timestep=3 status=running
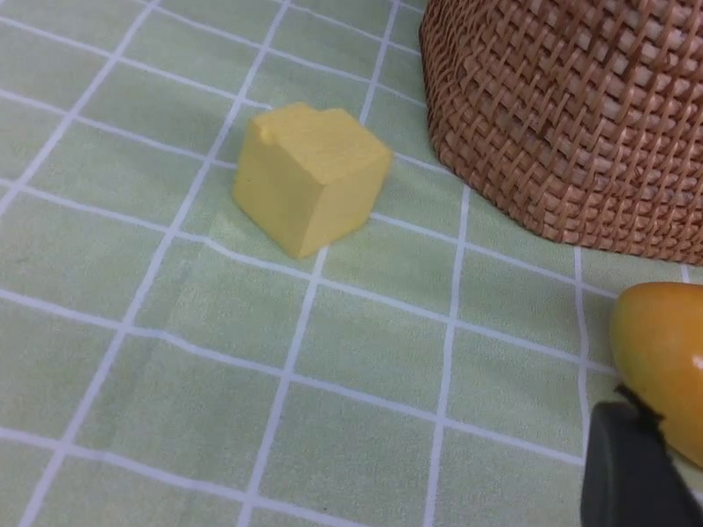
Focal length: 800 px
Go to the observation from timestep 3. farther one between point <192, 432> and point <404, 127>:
point <404, 127>
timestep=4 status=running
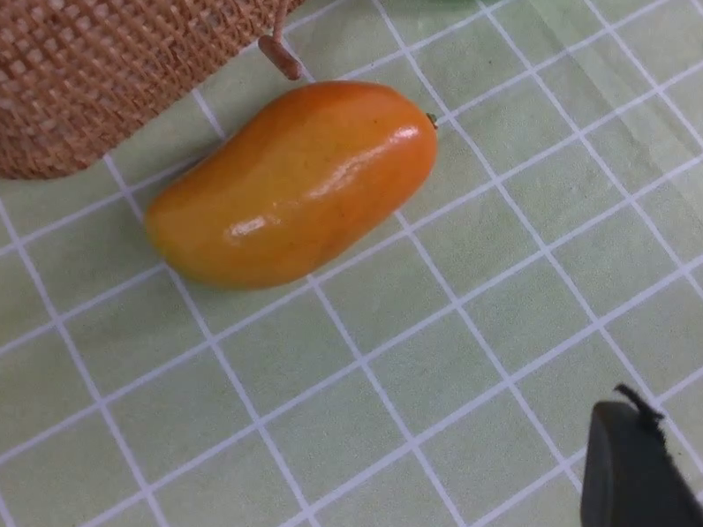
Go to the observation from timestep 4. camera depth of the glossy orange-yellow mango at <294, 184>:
0.291 m
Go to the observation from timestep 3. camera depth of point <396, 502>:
0.208 m
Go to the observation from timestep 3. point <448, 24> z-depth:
0.320 m
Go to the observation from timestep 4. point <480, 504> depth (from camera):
0.309 m
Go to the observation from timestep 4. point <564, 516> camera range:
0.308 m
